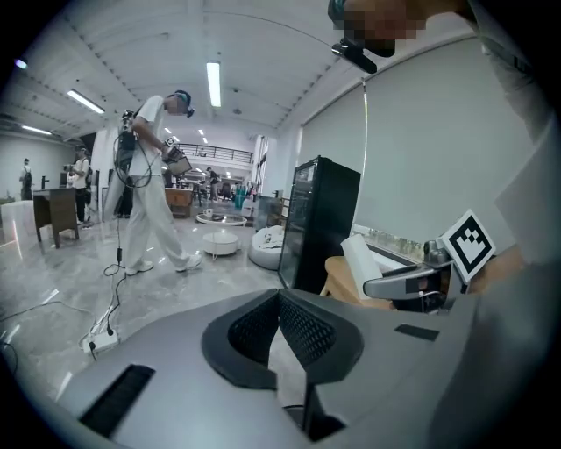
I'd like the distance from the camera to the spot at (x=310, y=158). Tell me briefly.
Estimated at 2.24 m.
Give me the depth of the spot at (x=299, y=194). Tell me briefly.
About 0.98 m from the camera.
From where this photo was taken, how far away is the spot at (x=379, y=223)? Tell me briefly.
Looks like 1.06 m.
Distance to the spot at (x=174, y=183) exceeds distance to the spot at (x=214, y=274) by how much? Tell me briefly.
That's about 2.46 m.
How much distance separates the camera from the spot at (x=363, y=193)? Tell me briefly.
Somewhere near 1.24 m.
